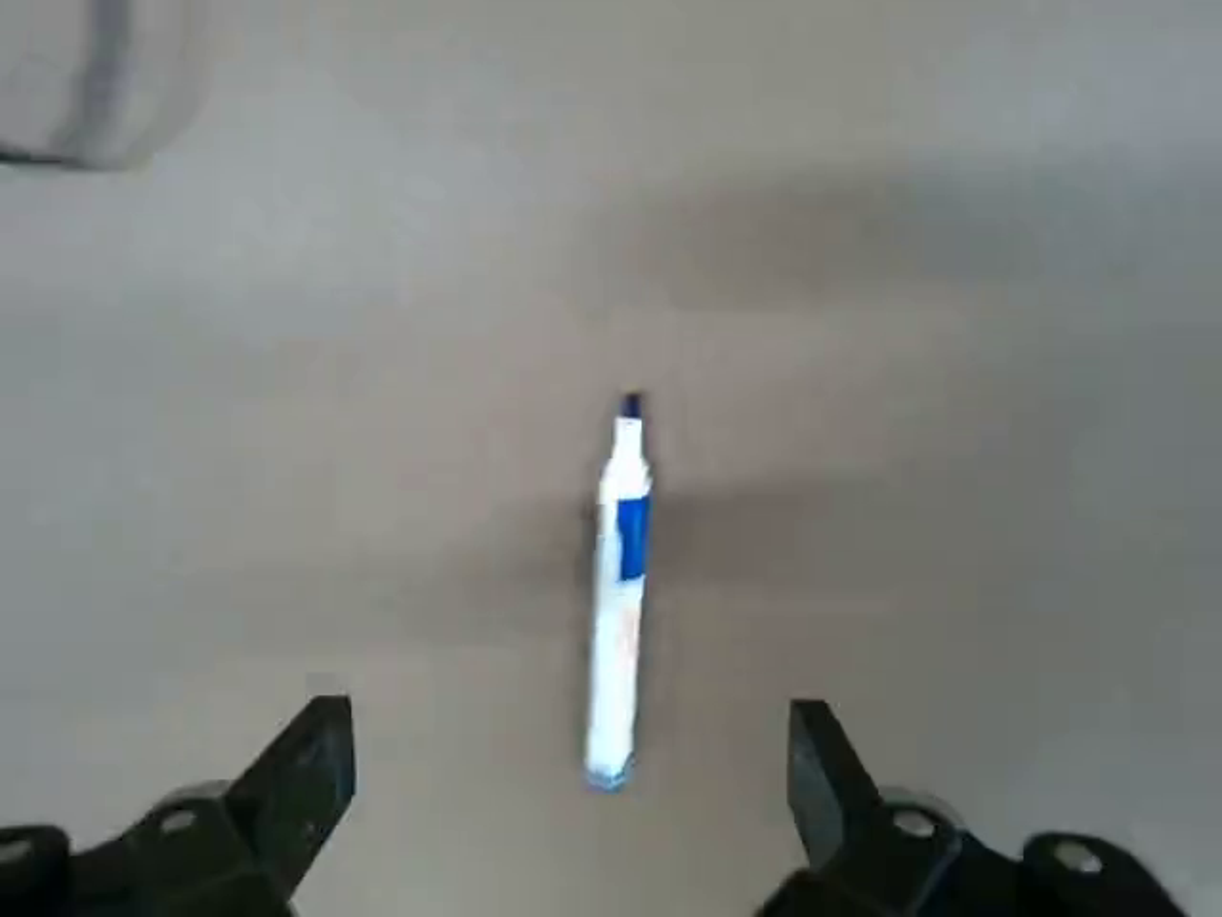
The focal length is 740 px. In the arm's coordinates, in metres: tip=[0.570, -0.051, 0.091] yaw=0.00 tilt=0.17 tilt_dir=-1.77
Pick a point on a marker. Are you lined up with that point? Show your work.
Marker: at (617, 593)
Spot straight below the gripper: (601, 551)
Gap right in the image ≈ 0.005 m
Gap up in the image ≈ -0.015 m
Image right, in the arm's axes = (cos(yaw), sin(yaw)) = (cos(0.00), sin(0.00)) = (1.000, 0.000)
Image up, in the arm's axes = (-sin(yaw), cos(yaw)) = (0.000, 1.000)
Move = gap right × image right + gap up × image up = 0.005 × (1.000, 0.000) + (-0.015) × (0.000, 1.000) = (0.005, -0.015) m
New position = tip + move = (0.570, -0.051) + (0.005, -0.015) = (0.575, -0.066) m
Length of the move = √(0.005² + (-0.015)²) = 0.016 m
Lined up (within 0.02 m)? 0.016 < 0.02, so yes
